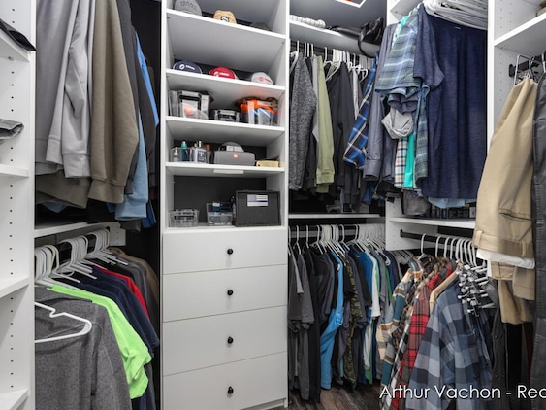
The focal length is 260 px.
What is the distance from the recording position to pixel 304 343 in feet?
4.72

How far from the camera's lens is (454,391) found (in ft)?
3.12

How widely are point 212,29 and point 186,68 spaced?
23cm

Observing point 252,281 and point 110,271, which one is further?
point 252,281

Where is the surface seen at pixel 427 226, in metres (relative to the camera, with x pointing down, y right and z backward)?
(0.13, 0.89, -1.49)

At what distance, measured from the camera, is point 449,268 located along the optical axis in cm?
117

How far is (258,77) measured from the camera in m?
1.46

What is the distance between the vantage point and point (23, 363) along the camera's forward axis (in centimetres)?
63

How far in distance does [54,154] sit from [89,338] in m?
0.50

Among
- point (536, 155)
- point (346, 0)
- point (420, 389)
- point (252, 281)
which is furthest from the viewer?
point (346, 0)

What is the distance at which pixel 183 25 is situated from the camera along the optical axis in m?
1.31

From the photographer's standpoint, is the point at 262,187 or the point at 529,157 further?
the point at 262,187

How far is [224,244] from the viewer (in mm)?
1274

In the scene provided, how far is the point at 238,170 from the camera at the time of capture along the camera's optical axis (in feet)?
4.44

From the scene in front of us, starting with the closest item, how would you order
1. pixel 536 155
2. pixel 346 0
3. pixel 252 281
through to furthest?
pixel 536 155 → pixel 252 281 → pixel 346 0

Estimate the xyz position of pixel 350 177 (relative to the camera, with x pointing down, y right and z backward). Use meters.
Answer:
(-0.16, 0.44, -1.47)

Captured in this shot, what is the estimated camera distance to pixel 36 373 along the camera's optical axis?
0.68 metres

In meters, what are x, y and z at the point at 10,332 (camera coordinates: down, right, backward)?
(0.30, -0.61, -0.63)

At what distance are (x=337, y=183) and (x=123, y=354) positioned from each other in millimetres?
1209

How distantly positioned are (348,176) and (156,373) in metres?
1.43

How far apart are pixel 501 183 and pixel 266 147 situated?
1296 millimetres

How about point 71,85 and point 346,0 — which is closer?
point 71,85

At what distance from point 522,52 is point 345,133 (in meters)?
0.74
